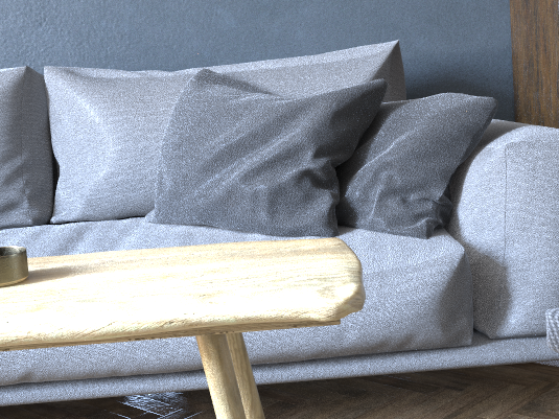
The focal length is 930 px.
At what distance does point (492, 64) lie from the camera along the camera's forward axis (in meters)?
2.51

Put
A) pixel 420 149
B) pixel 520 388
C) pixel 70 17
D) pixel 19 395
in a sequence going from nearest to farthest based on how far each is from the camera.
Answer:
pixel 19 395
pixel 420 149
pixel 520 388
pixel 70 17

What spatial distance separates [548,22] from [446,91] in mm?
415

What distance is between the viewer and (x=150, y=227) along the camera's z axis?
2.02 metres

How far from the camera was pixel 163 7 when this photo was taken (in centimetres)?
246

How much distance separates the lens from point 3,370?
1.60 m

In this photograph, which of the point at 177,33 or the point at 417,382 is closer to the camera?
the point at 417,382

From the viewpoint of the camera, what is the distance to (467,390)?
6.88 ft

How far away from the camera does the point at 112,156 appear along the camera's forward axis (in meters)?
2.12

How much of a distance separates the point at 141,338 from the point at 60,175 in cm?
142

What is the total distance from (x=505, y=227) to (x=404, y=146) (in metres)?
0.25

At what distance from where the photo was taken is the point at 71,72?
2.19 meters

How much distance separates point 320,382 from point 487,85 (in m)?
0.94

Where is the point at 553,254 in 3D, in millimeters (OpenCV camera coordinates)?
(490, 80, 1656)

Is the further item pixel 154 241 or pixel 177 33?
pixel 177 33

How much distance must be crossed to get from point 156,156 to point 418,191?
2.10 ft

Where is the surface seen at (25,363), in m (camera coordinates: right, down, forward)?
(-0.43, 0.26, 1.60)

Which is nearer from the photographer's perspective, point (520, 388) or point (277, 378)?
point (277, 378)

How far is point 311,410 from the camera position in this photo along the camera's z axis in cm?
205

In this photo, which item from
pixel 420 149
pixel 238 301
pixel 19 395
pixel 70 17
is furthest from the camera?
pixel 70 17

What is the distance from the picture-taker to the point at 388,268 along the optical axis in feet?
5.45

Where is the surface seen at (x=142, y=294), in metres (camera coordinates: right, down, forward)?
(-0.13, 0.08, 0.86)

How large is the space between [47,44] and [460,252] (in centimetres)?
135
